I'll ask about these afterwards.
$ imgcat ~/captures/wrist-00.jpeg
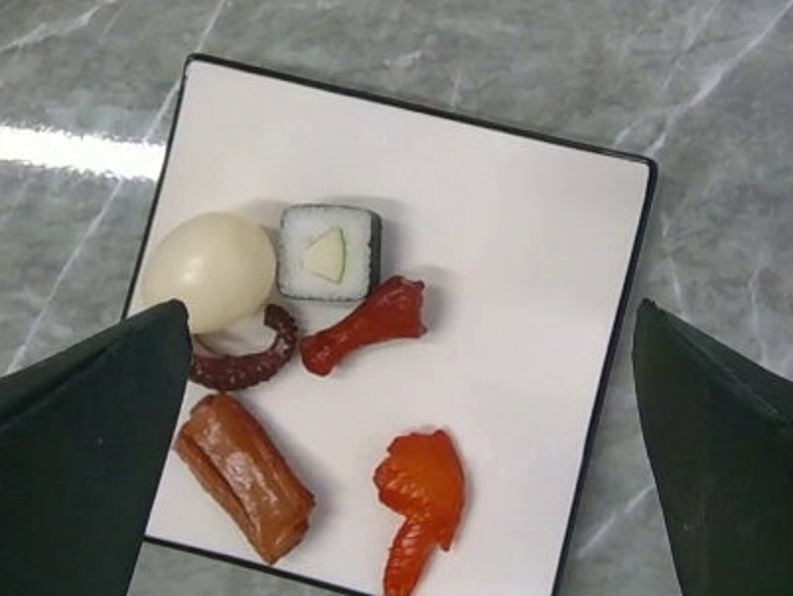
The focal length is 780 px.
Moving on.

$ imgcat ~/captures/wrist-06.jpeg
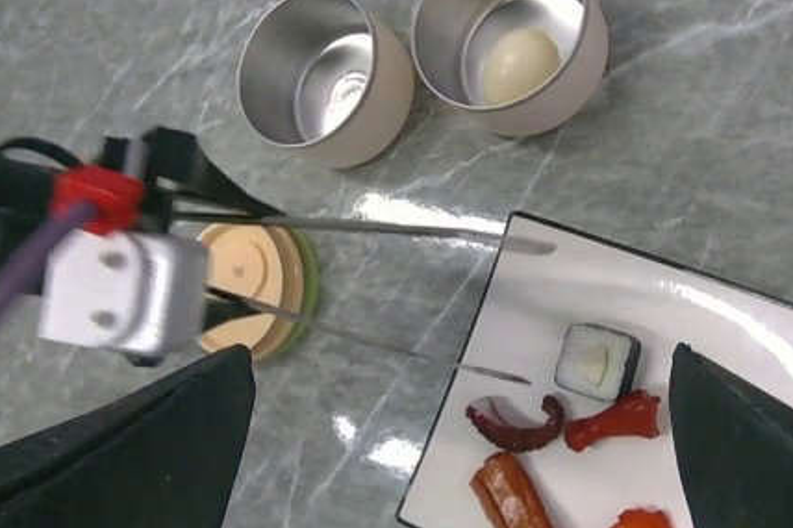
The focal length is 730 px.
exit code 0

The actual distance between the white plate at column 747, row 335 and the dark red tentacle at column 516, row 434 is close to 14.8 cm.
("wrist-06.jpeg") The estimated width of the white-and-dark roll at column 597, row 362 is 4.2 cm.
